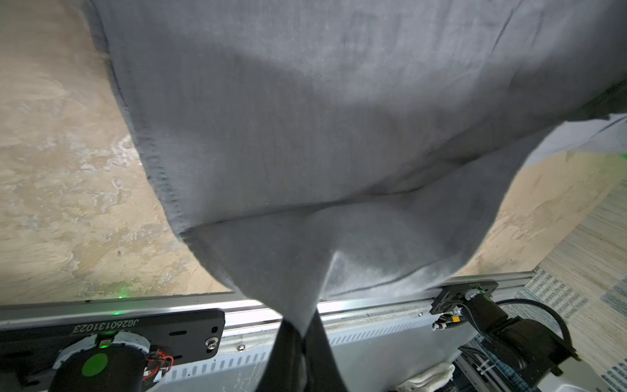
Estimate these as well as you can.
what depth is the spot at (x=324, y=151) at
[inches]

Approximately 6.5 inches.

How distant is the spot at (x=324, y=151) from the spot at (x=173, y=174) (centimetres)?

Best guess: 10.4 centimetres.

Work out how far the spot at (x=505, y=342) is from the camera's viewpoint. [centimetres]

37.2 centimetres, roughly.

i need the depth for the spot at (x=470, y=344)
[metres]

0.691 metres.

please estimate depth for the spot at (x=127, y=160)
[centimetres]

Close to 14.0 centimetres.

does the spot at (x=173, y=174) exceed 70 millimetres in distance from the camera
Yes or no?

yes

